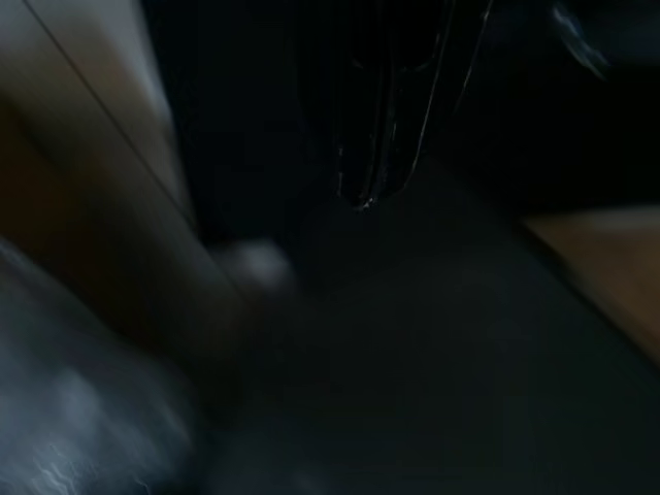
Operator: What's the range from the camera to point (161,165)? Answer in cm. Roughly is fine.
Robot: It's about 76 cm away.
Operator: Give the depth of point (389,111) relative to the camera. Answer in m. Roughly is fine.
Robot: The depth is 0.07 m.
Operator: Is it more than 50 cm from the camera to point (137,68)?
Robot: Yes.
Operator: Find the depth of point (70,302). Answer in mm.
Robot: It's 523 mm away.
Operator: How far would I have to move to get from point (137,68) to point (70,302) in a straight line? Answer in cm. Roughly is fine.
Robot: Somewhere around 39 cm.
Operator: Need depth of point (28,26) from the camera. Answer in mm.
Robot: Its depth is about 626 mm.
